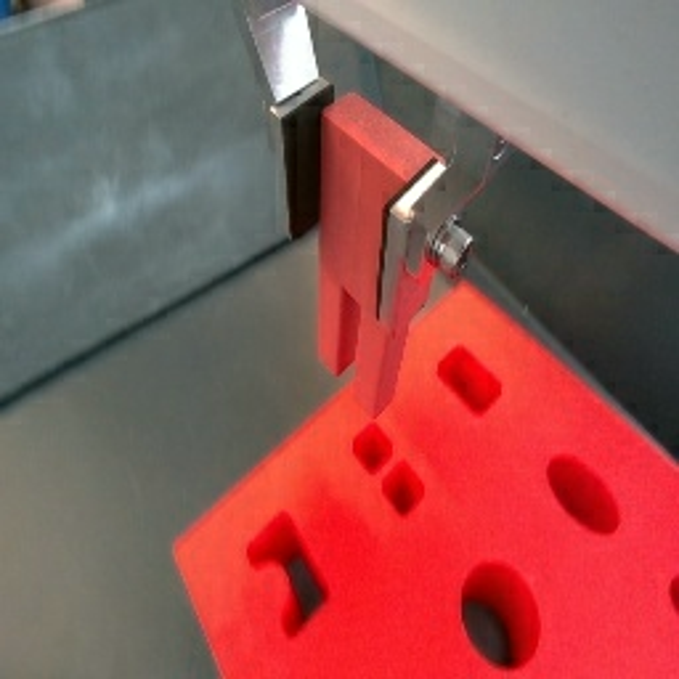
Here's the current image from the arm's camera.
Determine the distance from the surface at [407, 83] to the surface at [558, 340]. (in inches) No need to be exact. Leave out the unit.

9

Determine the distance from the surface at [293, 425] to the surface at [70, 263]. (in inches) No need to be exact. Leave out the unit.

9

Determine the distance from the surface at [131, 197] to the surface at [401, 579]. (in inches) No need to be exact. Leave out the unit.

13

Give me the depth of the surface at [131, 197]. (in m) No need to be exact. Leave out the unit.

0.36

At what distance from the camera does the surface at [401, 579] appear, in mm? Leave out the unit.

202

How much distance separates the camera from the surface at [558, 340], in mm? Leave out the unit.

324

